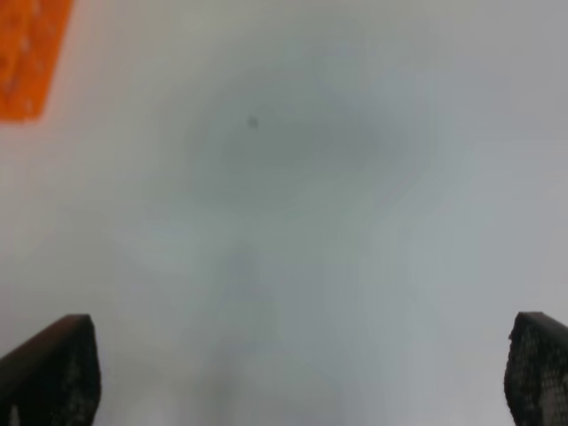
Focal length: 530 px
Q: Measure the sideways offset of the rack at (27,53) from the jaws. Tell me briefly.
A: Estimate: 7.3 inches to the left.
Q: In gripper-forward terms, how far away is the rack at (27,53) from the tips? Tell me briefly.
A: 11.9 inches more.
